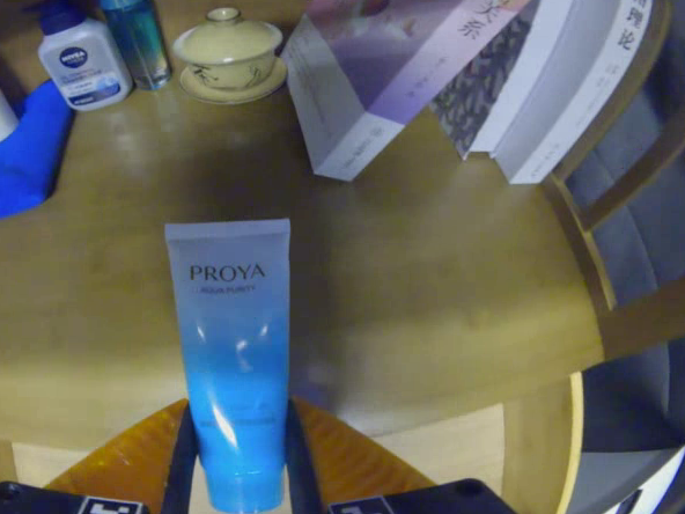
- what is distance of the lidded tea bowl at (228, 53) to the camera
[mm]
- 218 mm
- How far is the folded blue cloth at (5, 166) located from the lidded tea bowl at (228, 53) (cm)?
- 20.5 cm
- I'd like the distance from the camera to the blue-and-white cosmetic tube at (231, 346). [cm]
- 10.6 cm
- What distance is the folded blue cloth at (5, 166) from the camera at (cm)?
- 19.3 cm
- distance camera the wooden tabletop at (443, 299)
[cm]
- 22.5 cm
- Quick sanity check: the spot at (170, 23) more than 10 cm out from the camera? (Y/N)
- Y
